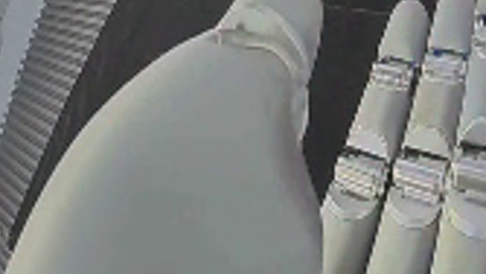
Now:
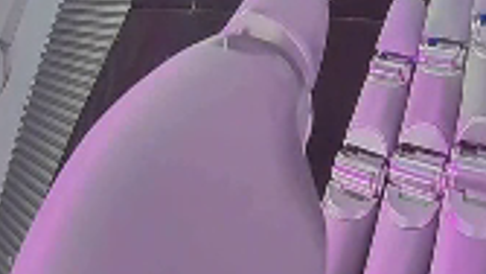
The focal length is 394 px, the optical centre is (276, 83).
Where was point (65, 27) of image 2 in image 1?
[58, 3]
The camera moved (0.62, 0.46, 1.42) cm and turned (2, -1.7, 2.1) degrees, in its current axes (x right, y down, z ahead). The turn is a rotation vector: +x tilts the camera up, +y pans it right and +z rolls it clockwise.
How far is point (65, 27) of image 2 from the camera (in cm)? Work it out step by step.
Match in image 1: (58, 3)
Lens distortion: too large to triangulate
Depth ≈ 142.3 cm
